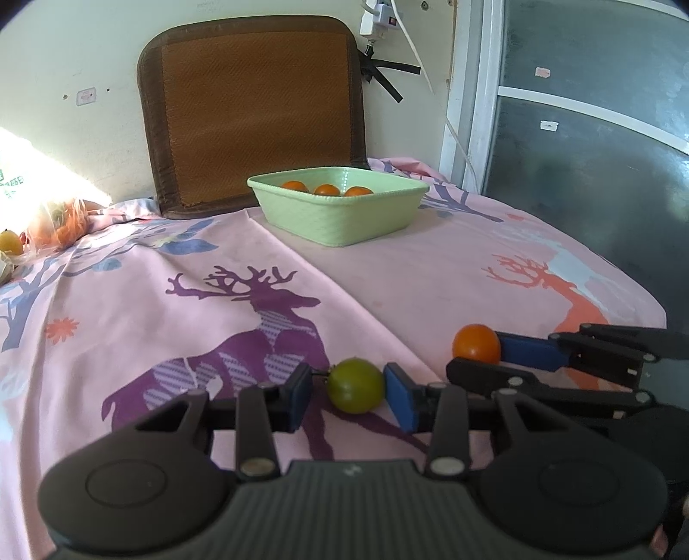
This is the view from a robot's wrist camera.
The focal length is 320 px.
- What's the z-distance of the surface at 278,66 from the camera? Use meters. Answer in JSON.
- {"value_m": 0.411}
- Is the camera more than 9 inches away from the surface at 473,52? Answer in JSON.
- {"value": true}
